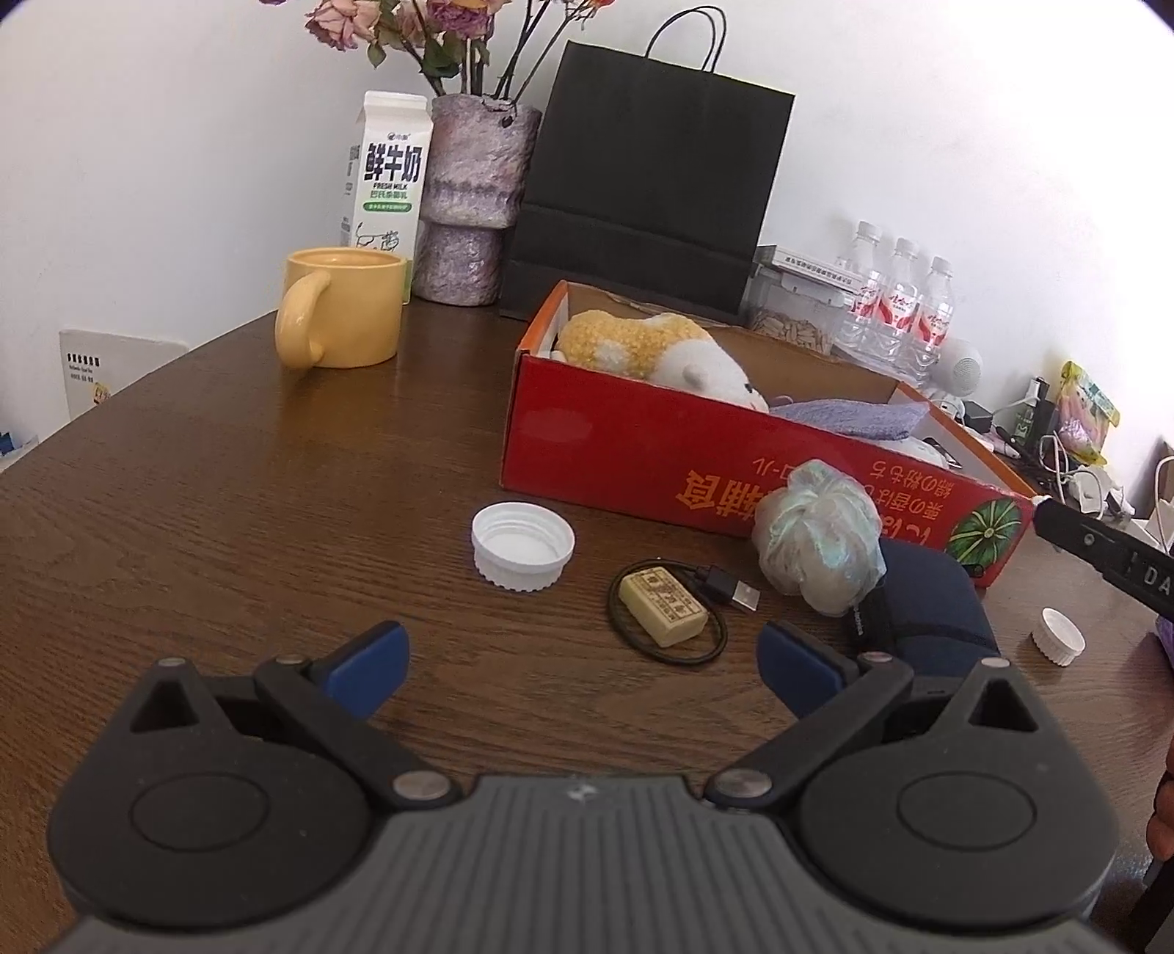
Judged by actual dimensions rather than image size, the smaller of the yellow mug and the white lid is the white lid.
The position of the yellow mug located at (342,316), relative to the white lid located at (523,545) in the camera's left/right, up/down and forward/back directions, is 6 inches to the left, 6 inches up and 5 inches forward.
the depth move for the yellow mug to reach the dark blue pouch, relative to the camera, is closer
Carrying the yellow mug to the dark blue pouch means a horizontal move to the right in the frame.
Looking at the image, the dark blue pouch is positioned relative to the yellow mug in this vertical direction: down.
